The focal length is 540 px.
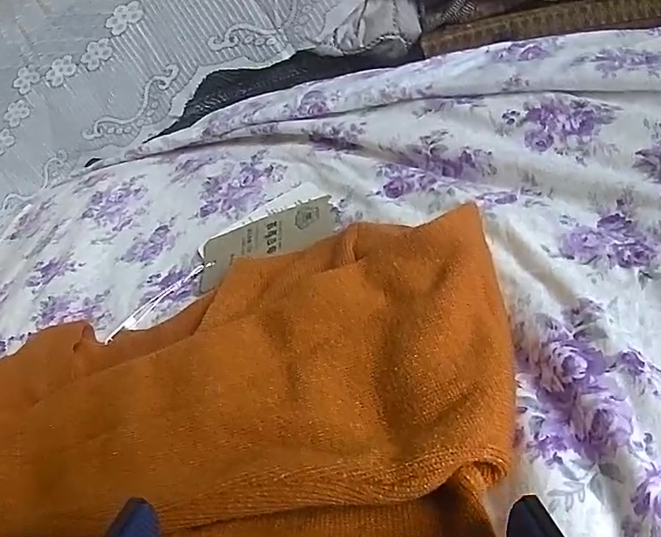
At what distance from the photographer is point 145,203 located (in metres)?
0.454

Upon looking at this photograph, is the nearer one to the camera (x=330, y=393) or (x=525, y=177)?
(x=330, y=393)

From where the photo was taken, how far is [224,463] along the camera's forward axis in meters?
0.162

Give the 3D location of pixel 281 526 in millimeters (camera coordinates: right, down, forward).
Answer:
(-14, 71, 137)

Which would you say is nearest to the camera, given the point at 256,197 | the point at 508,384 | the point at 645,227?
the point at 508,384

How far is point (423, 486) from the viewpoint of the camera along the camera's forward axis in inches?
5.01

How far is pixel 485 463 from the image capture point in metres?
0.130

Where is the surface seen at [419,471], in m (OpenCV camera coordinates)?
(0.023, 0.051, 0.128)

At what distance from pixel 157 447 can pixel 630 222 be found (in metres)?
0.213

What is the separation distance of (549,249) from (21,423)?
26.7 centimetres

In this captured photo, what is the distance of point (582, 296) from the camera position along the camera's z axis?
0.581 ft

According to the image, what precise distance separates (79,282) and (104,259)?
2.9 cm

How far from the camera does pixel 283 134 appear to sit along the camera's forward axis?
41.6cm

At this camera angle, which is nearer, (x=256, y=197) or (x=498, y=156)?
(x=498, y=156)

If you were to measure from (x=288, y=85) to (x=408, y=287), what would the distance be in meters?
0.481

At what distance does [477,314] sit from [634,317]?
0.187 ft

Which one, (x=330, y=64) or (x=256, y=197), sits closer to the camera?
(x=256, y=197)

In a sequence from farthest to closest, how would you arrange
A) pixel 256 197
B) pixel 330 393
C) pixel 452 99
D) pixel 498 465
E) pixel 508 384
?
pixel 256 197
pixel 452 99
pixel 330 393
pixel 508 384
pixel 498 465

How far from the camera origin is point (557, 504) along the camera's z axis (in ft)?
0.382

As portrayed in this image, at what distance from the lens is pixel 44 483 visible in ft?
0.616

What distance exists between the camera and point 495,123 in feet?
0.964

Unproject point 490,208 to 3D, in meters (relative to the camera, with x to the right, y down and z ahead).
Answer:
(0.074, -0.029, 0.244)

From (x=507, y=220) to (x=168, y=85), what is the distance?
0.542 metres
